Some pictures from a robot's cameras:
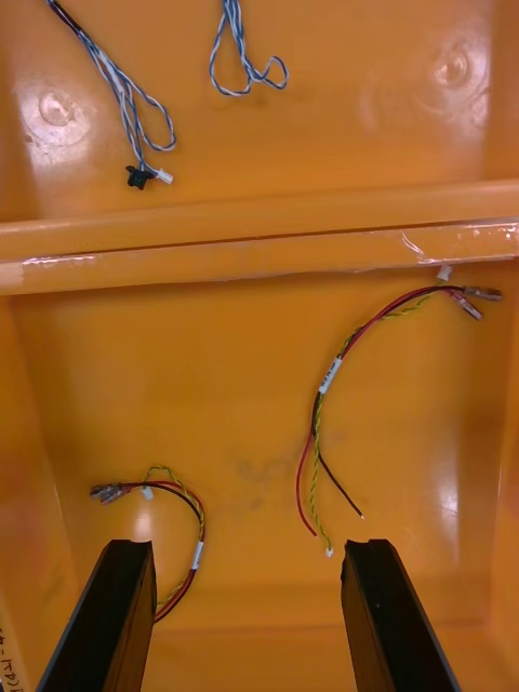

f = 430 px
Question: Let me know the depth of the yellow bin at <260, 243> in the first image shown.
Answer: 18.1 centimetres

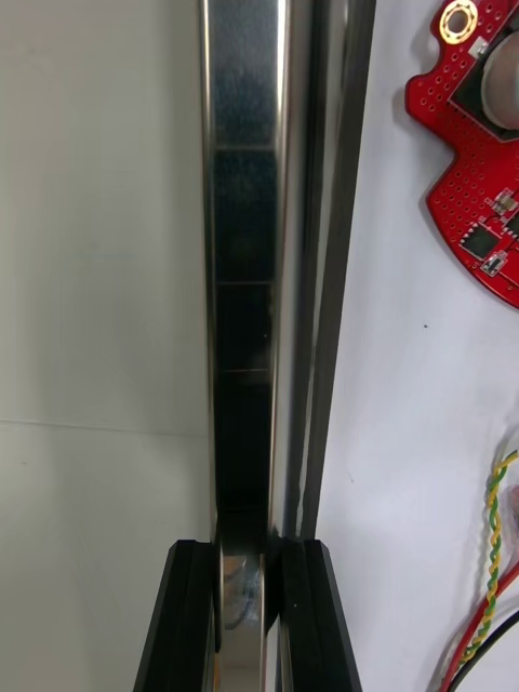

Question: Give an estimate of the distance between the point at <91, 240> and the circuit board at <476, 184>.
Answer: 8.3 centimetres

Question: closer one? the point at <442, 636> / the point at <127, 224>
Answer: the point at <127, 224>

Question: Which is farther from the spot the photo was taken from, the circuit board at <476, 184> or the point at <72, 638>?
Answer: the point at <72, 638>

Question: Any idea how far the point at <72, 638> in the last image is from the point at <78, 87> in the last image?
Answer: 16.6 centimetres

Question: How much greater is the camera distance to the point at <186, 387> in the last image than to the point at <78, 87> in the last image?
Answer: 2.2 centimetres

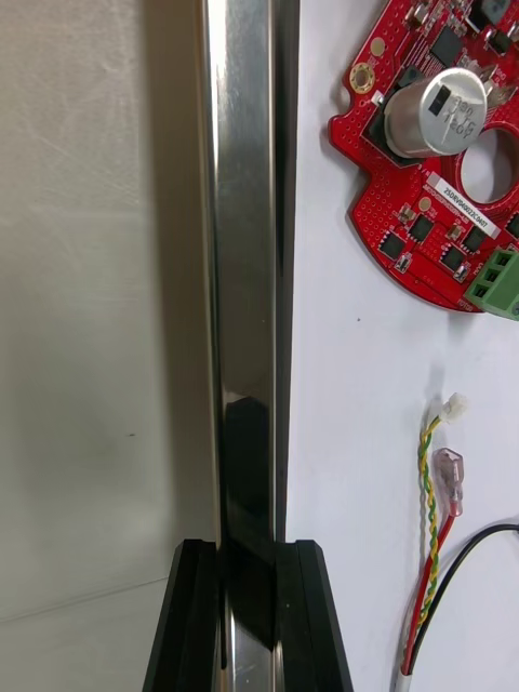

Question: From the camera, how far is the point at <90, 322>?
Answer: 9.5 centimetres

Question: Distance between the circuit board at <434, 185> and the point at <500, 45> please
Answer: 3.9 centimetres

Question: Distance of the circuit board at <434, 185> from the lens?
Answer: 11.5 centimetres

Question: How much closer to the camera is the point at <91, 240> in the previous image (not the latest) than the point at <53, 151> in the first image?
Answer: 13.6 centimetres

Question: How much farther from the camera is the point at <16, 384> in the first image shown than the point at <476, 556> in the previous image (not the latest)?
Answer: 13.8 centimetres

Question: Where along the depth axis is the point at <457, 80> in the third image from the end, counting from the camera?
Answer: 21.8 centimetres

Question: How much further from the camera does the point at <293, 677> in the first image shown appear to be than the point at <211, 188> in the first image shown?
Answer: 5.6 centimetres

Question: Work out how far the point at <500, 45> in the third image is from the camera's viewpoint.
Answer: 11.1 centimetres

